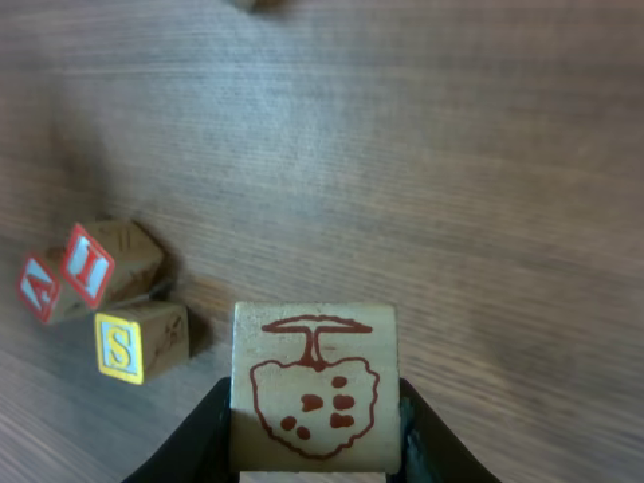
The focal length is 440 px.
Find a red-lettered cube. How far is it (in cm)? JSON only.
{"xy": [113, 256], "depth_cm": 19.3}
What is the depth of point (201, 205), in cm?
20.3
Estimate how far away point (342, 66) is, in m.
0.165
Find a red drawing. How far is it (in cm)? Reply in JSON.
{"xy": [354, 400], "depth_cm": 8.2}
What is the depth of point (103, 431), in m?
0.258
